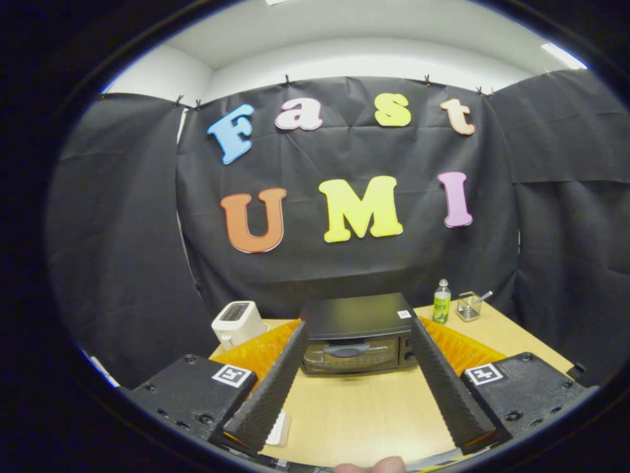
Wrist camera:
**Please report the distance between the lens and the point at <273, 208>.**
Roughly 38 in from the viewpoint.

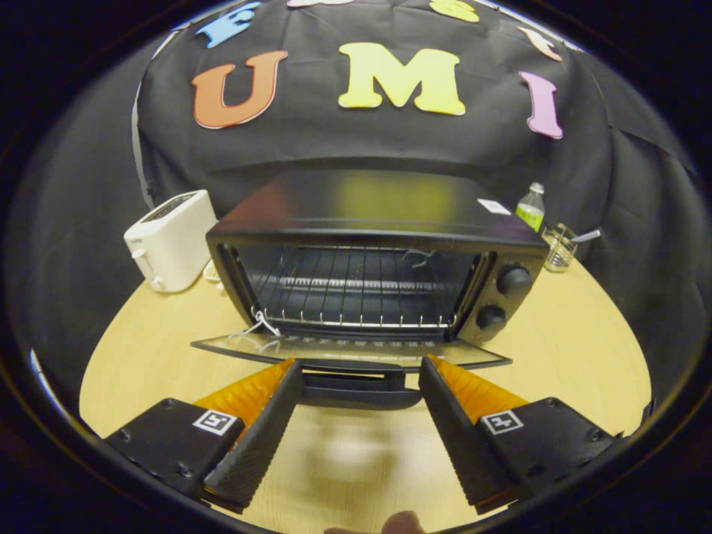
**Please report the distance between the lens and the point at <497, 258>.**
Roughly 7 in from the viewpoint.

